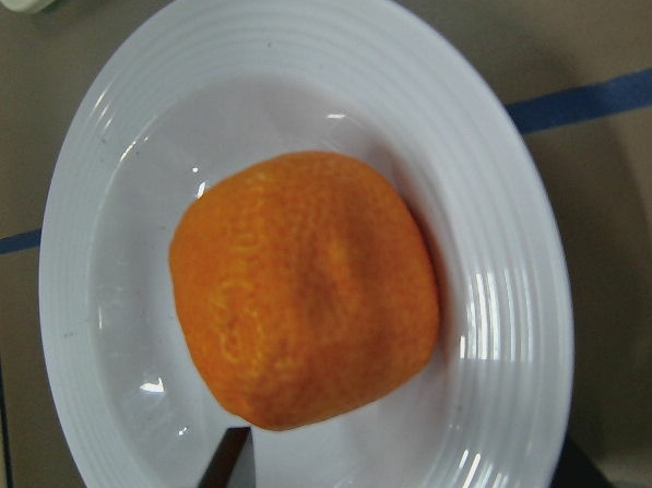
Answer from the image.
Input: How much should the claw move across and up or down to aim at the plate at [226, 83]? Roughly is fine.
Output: 56 mm left and 116 mm up should do it.
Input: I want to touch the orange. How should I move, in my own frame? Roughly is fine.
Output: Go 22 mm left, 57 mm up and 42 mm back.
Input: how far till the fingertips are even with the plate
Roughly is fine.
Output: Looks like 30 mm.
